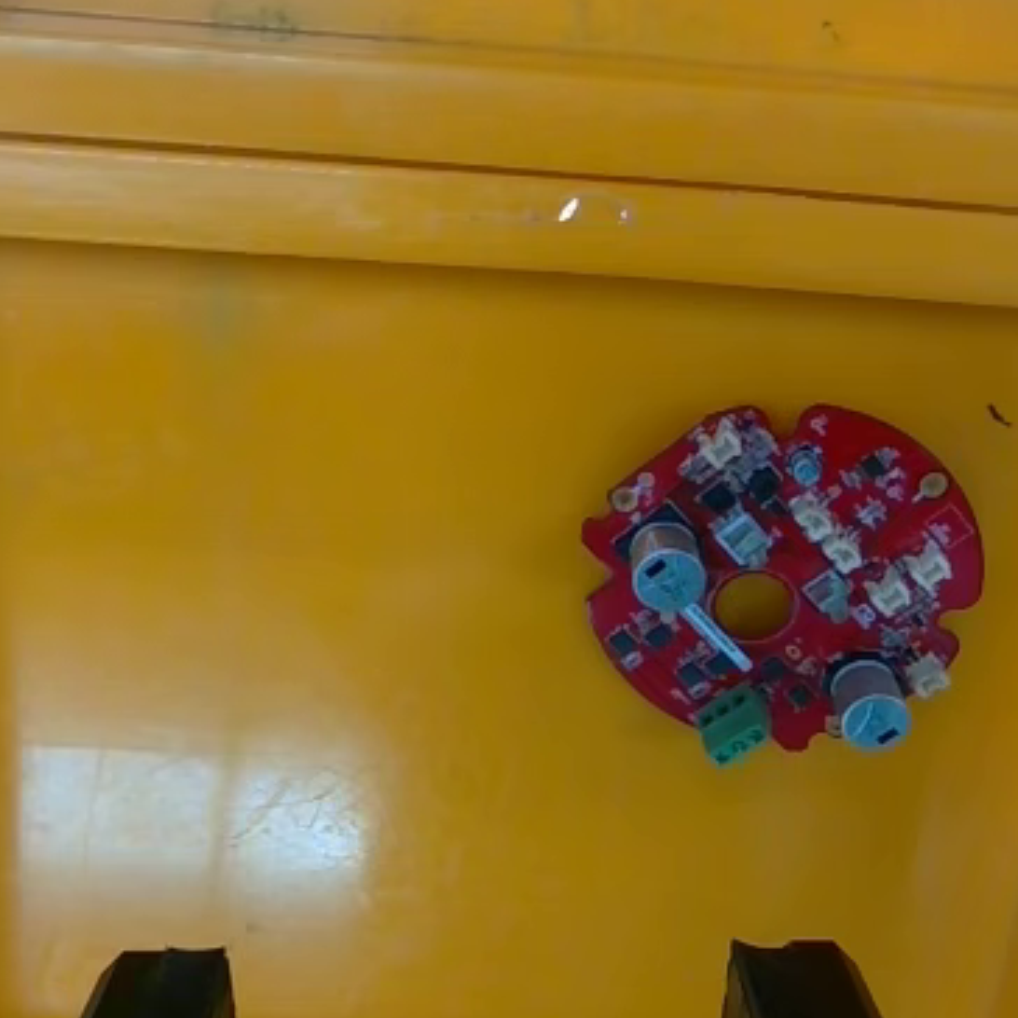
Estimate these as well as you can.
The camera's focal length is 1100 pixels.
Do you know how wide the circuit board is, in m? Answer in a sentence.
Edge to edge, the circuit board spans 0.090 meters.

